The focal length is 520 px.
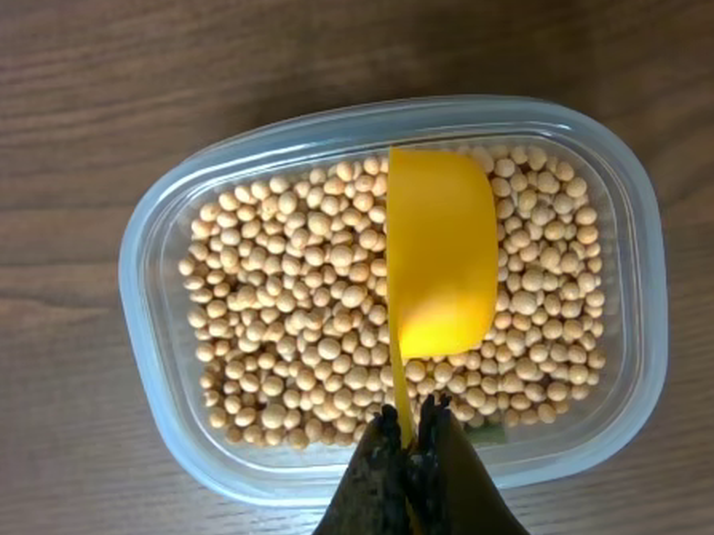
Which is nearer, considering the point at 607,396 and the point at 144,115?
the point at 607,396

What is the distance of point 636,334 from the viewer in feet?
0.494

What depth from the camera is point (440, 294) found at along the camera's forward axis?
0.434ft

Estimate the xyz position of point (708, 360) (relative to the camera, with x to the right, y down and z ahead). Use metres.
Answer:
(0.156, 0.041, 0.218)

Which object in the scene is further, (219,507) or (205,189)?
(219,507)

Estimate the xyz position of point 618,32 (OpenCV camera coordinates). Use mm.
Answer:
(104, -93, 197)

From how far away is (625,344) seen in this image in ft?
0.506

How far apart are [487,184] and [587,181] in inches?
1.37

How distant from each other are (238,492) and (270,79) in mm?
157

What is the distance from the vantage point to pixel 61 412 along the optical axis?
0.841ft

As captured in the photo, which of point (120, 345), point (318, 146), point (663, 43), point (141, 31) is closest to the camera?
point (318, 146)

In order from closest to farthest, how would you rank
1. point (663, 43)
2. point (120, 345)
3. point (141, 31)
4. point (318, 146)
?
point (318, 146) → point (663, 43) → point (141, 31) → point (120, 345)

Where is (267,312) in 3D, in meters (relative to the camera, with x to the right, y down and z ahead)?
(-0.029, 0.015, 0.174)

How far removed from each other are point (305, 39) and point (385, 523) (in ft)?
0.638

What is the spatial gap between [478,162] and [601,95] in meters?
0.090

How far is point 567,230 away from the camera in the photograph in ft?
0.523

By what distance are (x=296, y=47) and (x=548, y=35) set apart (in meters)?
0.101

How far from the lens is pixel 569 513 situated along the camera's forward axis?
0.784ft

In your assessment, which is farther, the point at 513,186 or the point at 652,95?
the point at 652,95

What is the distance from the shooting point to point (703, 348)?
0.217 m

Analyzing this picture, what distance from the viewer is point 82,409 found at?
0.255 meters

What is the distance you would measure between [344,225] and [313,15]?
99 millimetres

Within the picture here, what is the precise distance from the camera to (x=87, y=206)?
0.767 ft
